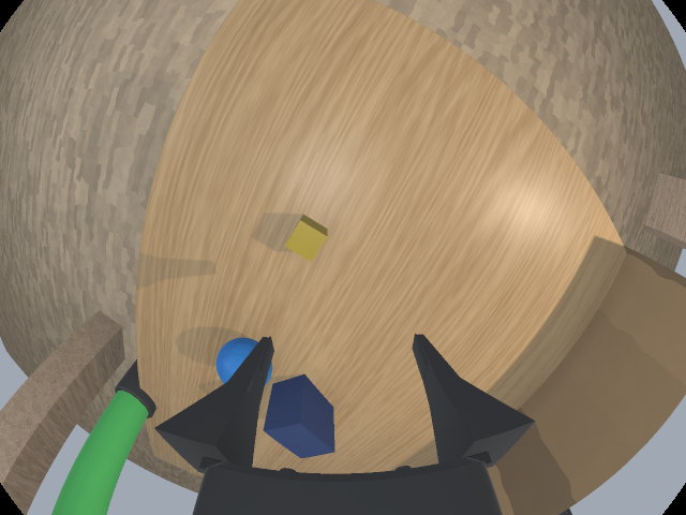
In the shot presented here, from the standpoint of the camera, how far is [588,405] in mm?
240

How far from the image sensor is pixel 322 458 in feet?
1.27

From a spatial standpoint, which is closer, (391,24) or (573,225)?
(391,24)

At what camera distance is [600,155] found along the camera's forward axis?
2.756 ft

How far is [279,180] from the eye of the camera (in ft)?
0.71

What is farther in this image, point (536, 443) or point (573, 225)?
point (536, 443)

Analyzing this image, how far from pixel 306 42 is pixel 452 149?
6.66 inches

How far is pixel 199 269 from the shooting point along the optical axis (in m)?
0.24

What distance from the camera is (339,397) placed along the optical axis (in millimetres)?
315

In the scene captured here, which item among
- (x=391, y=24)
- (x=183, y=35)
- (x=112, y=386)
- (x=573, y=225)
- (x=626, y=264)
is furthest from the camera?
(x=112, y=386)

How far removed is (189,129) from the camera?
0.19 meters

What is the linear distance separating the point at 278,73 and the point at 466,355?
392mm

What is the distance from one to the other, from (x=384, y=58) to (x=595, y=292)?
0.49 meters

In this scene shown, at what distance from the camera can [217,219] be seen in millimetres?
224

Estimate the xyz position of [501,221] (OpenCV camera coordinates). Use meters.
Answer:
(0.171, -0.039, 0.238)

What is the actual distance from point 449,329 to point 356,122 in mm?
250

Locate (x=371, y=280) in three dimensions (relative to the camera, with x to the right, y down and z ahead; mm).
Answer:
(28, 23, 254)
